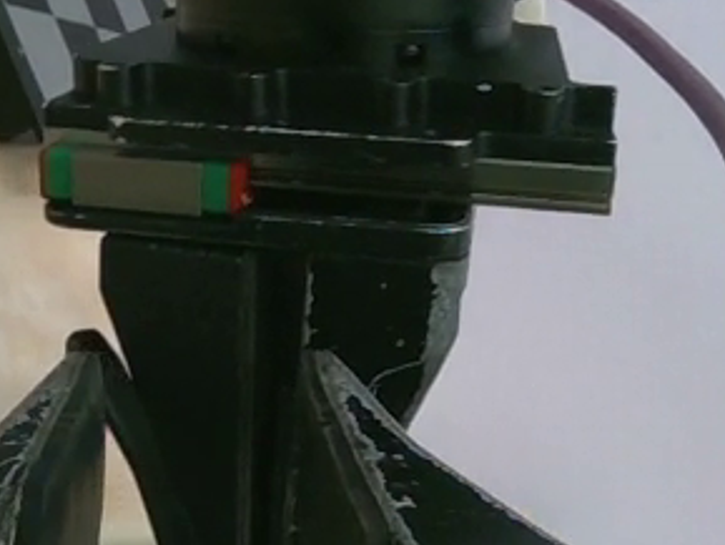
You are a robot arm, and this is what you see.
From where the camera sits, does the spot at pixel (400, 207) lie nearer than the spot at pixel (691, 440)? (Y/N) Y
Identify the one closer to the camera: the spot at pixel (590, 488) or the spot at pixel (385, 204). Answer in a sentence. Measured from the camera, the closer of the spot at pixel (590, 488) and the spot at pixel (385, 204) is the spot at pixel (385, 204).
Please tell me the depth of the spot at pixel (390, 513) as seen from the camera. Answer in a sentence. The camera sees the spot at pixel (390, 513) at a depth of 3.6in.
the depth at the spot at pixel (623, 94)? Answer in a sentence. The camera is separated from the spot at pixel (623, 94) by 24.2in.
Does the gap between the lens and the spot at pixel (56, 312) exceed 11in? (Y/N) Y
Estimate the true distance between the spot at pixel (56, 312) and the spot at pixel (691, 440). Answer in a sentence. As the crow flies, the spot at pixel (56, 312) to the spot at pixel (691, 440) is 14.5in.
